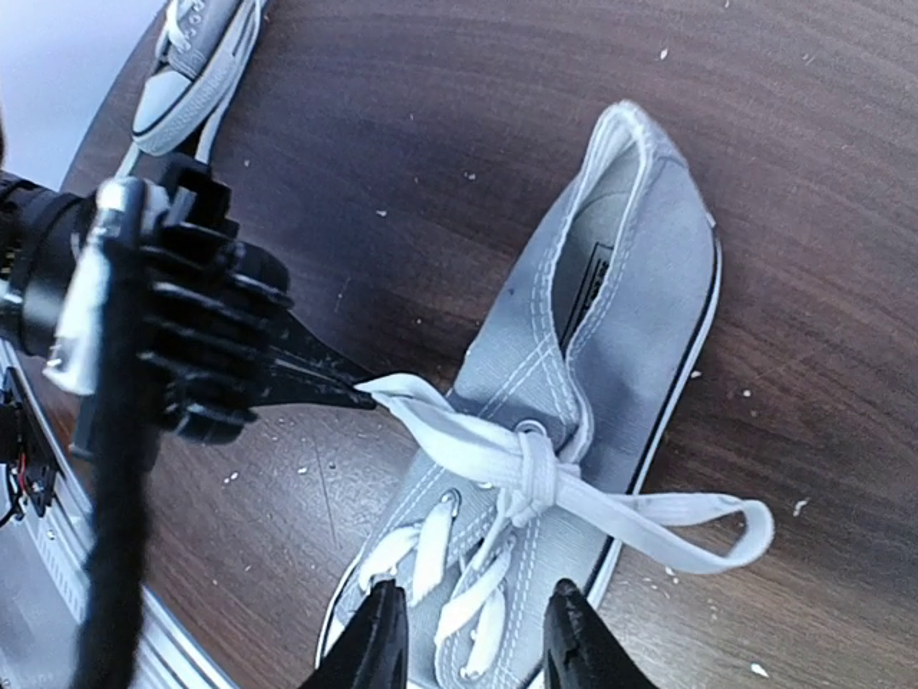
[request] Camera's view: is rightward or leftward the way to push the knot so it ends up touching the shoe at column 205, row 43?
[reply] Leftward.
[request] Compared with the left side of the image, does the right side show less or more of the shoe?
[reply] Less.
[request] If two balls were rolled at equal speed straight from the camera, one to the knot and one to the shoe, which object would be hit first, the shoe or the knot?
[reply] The knot.
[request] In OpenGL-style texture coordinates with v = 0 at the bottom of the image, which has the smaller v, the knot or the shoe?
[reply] The knot.
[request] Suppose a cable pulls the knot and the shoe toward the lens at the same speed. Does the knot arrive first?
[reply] Yes.
